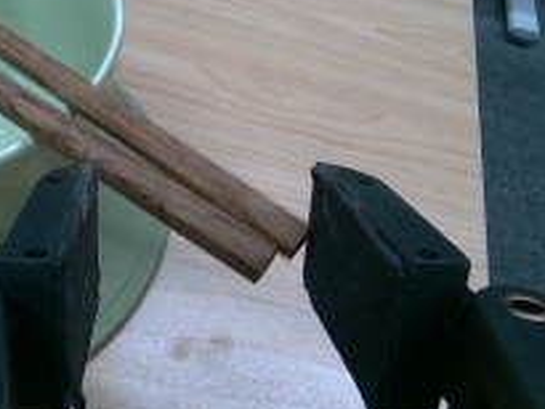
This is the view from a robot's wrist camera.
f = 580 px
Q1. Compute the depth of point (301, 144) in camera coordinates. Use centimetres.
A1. 22.8

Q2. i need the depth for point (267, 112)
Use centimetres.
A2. 23.4

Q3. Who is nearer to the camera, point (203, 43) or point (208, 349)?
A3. point (208, 349)

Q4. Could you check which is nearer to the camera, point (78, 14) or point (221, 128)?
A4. point (78, 14)

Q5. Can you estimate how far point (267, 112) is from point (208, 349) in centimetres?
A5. 10.4

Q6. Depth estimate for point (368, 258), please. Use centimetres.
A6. 8.3

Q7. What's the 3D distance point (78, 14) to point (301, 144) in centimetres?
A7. 9.9

